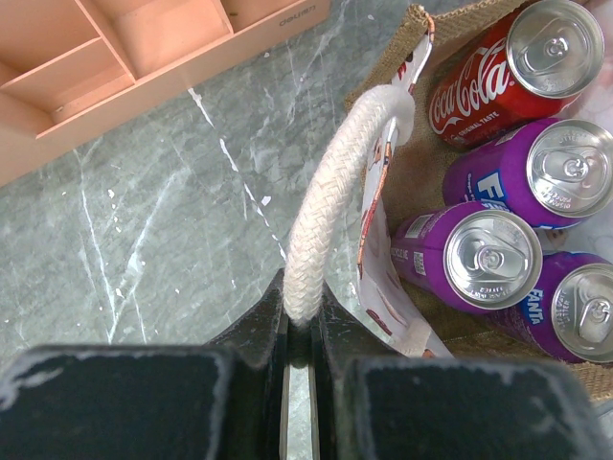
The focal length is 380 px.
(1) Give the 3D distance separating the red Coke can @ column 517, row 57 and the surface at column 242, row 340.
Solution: Roughly 20.9 cm.
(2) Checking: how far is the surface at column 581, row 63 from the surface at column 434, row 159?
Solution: Around 12.4 cm.
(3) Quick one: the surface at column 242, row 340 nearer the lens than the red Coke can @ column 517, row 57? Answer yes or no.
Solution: Yes.
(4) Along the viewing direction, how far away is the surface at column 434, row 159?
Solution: That's 31.3 cm.
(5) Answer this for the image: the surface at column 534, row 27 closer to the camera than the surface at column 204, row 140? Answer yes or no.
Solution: Yes.
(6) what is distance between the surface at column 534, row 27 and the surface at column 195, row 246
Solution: Around 27.1 cm, point to point.
